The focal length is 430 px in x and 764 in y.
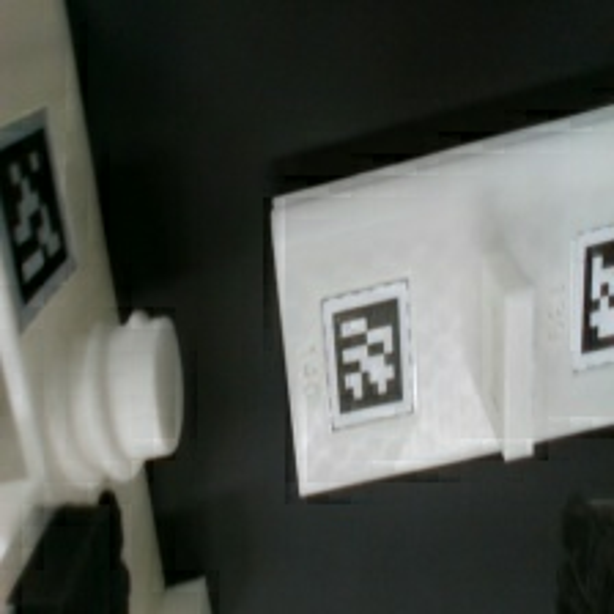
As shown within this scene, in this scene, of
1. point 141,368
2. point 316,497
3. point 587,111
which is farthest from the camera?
point 316,497

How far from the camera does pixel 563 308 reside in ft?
0.43

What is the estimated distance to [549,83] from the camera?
0.13 m

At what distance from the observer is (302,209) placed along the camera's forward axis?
0.416ft

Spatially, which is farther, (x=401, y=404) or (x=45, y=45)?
(x=401, y=404)

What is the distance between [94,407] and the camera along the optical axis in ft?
0.34

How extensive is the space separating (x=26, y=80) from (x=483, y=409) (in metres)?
0.14

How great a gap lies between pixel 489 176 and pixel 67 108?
119 millimetres

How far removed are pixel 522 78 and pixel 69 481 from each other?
0.453 feet

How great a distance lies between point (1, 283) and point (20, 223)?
1.0 centimetres

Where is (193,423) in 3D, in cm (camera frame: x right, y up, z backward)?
(-4.1, -2.4, -15.0)

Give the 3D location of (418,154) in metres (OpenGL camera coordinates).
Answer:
(0.032, 0.025, -0.132)

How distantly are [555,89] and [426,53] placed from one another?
0.128 feet

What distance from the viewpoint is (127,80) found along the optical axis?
12.6 cm

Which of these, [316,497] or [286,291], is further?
[316,497]

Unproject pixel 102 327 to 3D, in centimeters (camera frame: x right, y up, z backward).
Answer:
(-5.4, -0.4, -11.3)

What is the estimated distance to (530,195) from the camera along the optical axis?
12.4cm

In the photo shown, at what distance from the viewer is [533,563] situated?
16.4cm

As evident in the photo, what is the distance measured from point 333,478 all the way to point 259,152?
63 mm

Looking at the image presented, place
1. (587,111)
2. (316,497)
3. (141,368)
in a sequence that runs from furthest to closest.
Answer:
1. (316,497)
2. (587,111)
3. (141,368)

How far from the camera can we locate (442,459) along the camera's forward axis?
0.14 metres

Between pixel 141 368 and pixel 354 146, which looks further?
pixel 354 146

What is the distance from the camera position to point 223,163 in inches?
5.17
